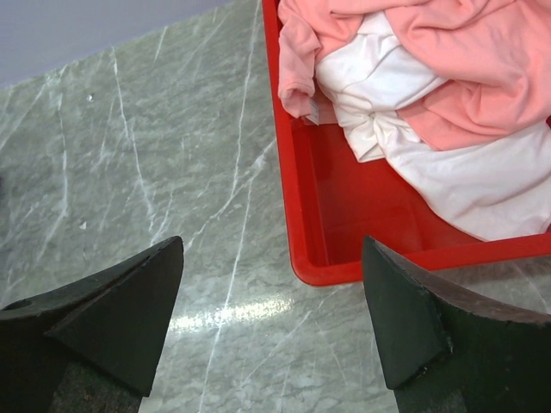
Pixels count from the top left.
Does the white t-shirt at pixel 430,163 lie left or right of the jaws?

right

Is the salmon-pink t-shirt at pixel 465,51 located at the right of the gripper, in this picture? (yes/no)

yes

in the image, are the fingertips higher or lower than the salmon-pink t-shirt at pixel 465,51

lower

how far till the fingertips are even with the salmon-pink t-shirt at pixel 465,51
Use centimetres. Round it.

around 20 centimeters

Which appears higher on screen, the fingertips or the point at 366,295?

the fingertips

